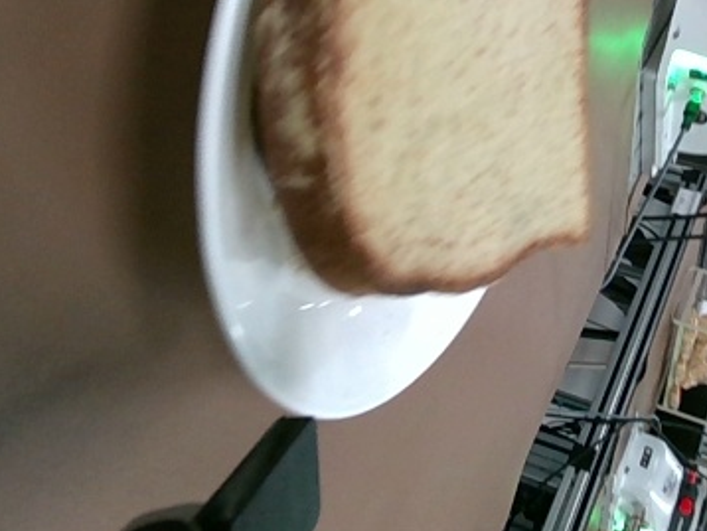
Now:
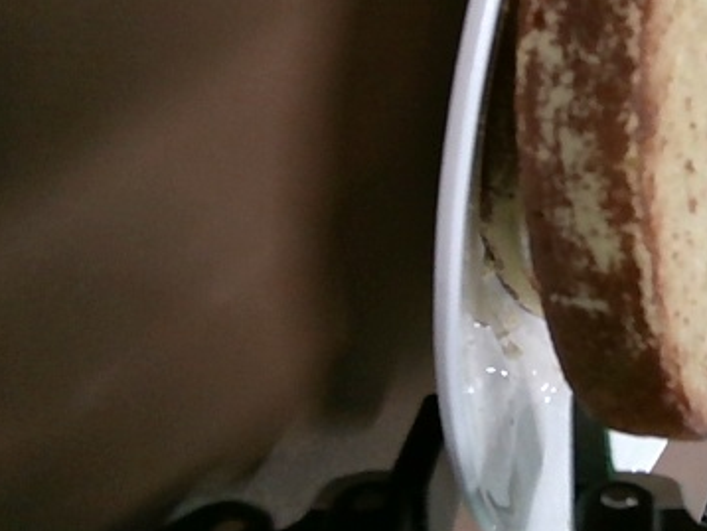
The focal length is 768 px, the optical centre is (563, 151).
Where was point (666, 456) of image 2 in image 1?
[485, 376]
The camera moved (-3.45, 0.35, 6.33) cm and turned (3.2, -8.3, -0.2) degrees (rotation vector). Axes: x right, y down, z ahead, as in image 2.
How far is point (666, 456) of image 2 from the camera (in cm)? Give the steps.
Match in image 1: (485, 376)
Lens distortion: small
With the camera's turn undone = (485, 376) rotated by (-3.2, 8.3, 0.2) degrees = (595, 422)
Disparity in x = 595 - 666 = -71 px
Pixels from centre = 595 - 563 = 32 px
Depth = (focal length * move right - pixels from centre * move ahead) / disparity = (768 * (-3.45) - 32 * 6.33) / (-71) = (-2649.6 - 202.56) / (-71) = -2852.16 / (-71) = 40.2 cm
